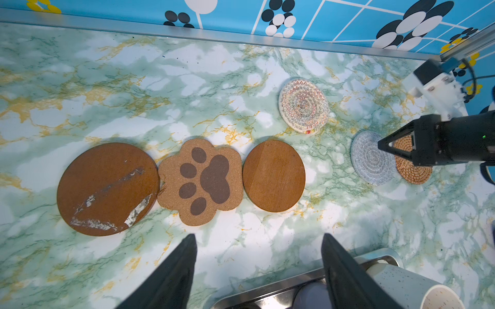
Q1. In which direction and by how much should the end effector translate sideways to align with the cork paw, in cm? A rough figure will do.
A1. Should be 8 cm to the left.

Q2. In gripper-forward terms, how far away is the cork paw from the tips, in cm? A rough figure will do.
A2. It's 15 cm.

